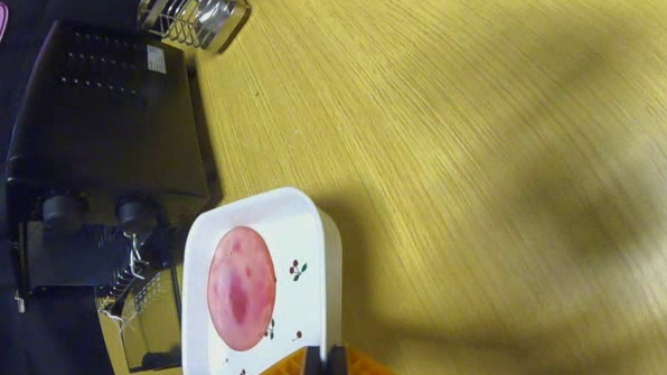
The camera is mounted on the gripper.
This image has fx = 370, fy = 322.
Distance from camera: which is greater, pixel (x=419, y=112) or the counter @ (x=557, y=121)?
pixel (x=419, y=112)
how far away is pixel (x=598, y=99) from the camera in this shot
(Unit: m)
~0.138 metres
Which is closer to the camera if you compare pixel (x=481, y=71) and pixel (x=193, y=68)?
pixel (x=481, y=71)
How far is the counter @ (x=557, y=121) to pixel (x=193, y=68) (m)?
~0.380 metres
